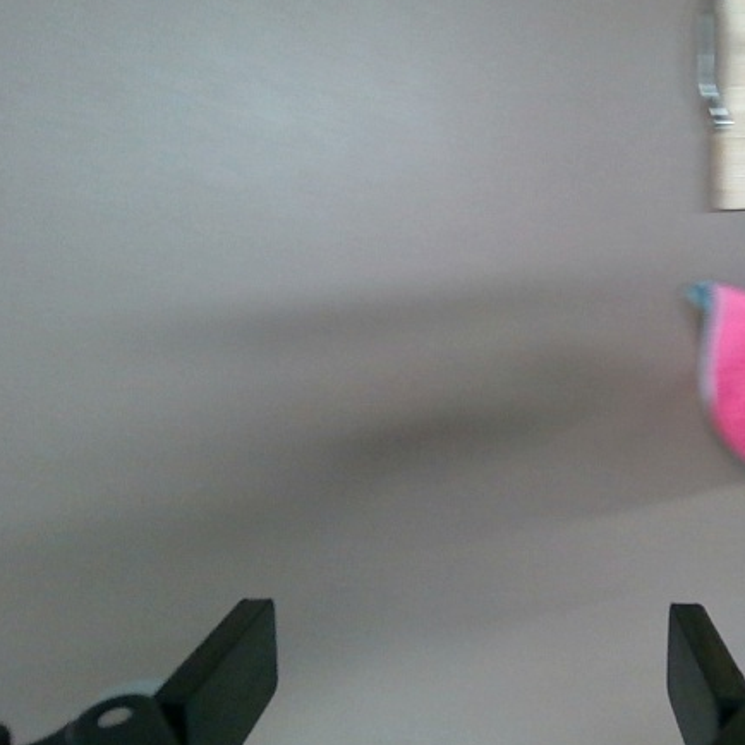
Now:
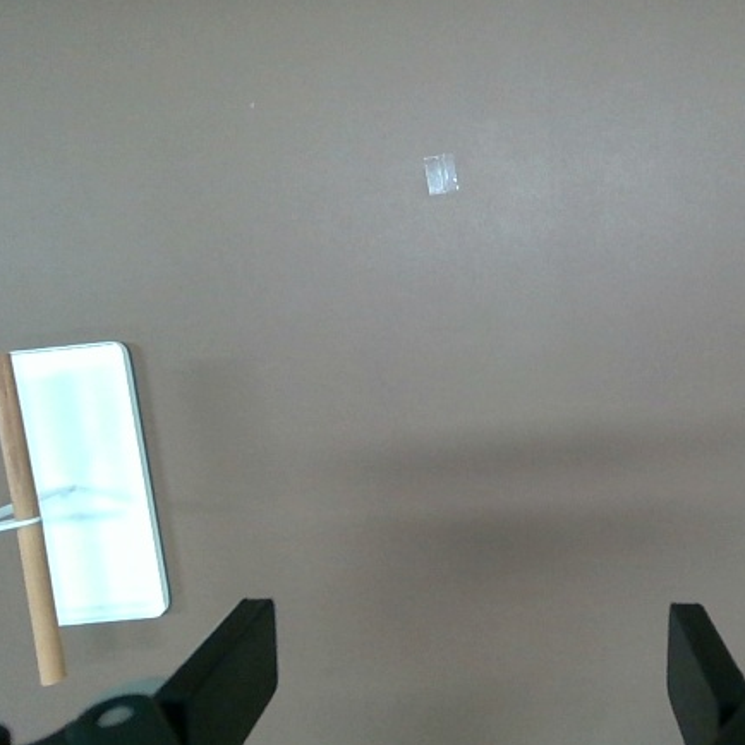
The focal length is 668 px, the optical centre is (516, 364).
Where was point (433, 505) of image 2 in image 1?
[13, 570]
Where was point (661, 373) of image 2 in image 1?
[283, 396]
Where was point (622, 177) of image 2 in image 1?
[210, 172]
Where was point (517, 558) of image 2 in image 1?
[135, 612]
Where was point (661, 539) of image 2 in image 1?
[302, 569]
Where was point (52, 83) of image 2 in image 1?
out of view
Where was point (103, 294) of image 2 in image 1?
out of view
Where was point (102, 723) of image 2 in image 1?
on the gripper
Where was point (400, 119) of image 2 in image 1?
out of view
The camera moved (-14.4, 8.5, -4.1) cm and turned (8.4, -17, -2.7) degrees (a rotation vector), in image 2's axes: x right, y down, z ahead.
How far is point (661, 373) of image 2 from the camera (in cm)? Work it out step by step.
In image 1: (283, 396)
Lens distortion: small
With the camera's turn undone = (283, 396) rotated by (-8.4, 17, 2.7) degrees = (485, 486)
Disparity in x = 485 - 661 = -176 px
Pixels from centre = 485 - 516 = -31 px
Depth = (focal length · move right - pixels from centre · move ahead) / disparity = (668 · (-14.4) - (-31) · (-4.1)) / (-176) = (-9619.2 - 127.1) / (-176) = -9746.3 / (-176) = 55.4 cm
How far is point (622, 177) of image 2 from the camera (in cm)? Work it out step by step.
In image 1: (210, 172)
Lens distortion: small
With the camera's turn undone = (210, 172) rotated by (-8.4, 17, 2.7) degrees = (438, 278)
Disparity in x = 438 - 622 = -184 px
Pixels from centre = 438 - 516 = -78 px
Depth = (focal length · move right - pixels from centre · move ahead) / disparity = (668 · (-14.4) - (-78) · (-4.1)) / (-184) = (-9619.2 - 319.8) / (-184) = -9939 / (-184) = 54.0 cm
